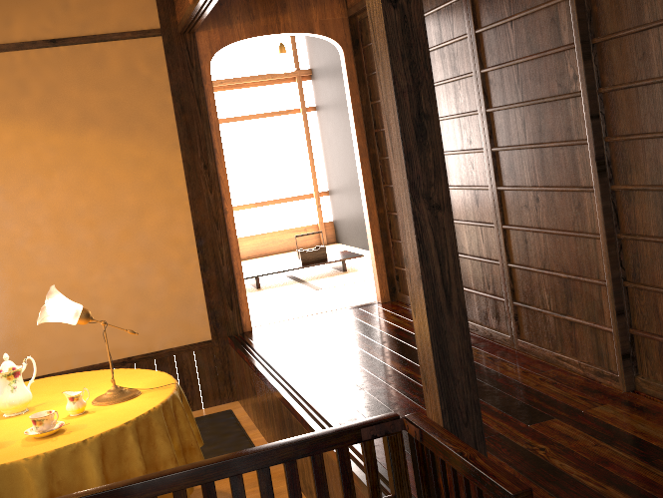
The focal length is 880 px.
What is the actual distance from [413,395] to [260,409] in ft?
4.57

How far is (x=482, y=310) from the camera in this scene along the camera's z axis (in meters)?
4.78

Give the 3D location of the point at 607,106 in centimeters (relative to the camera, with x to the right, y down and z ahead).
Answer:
(107, -55, 335)

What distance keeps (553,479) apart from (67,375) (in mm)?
2472

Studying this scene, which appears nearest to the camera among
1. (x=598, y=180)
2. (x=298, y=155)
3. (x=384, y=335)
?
(x=598, y=180)

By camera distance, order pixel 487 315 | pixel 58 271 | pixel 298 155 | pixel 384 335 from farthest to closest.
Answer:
pixel 298 155 → pixel 58 271 → pixel 384 335 → pixel 487 315

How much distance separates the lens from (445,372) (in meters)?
2.15

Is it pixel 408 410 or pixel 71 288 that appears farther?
pixel 71 288

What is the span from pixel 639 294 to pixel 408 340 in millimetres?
1805

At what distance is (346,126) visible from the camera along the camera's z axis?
927 centimetres

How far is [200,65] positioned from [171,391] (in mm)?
2763

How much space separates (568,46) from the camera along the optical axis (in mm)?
3424

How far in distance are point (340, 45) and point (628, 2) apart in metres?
3.13

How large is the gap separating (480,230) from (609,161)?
4.19 feet

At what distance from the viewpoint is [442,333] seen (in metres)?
2.15

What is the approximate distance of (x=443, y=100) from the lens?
15.6ft

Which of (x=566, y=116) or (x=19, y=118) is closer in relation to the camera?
(x=566, y=116)

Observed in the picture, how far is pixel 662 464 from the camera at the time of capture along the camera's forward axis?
9.07ft

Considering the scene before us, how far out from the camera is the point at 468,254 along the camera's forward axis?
4813mm

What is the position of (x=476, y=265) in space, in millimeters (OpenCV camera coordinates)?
(782, 92, 4751)

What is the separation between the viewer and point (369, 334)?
530cm

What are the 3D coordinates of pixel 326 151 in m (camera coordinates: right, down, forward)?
(-0.06, -1.13, 10.21)

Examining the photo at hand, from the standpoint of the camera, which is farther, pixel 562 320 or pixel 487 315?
pixel 487 315
